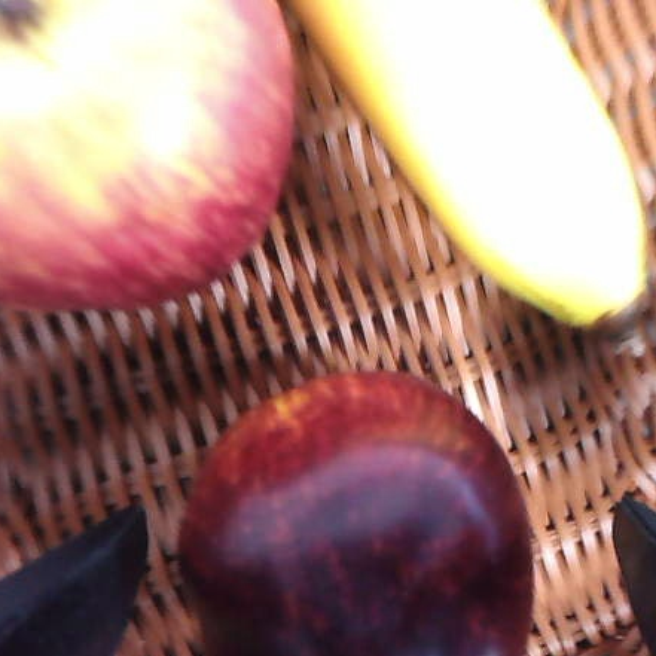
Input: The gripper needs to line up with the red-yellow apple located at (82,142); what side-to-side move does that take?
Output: 3.8 cm left
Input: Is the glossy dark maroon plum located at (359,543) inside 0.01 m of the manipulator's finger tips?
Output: no
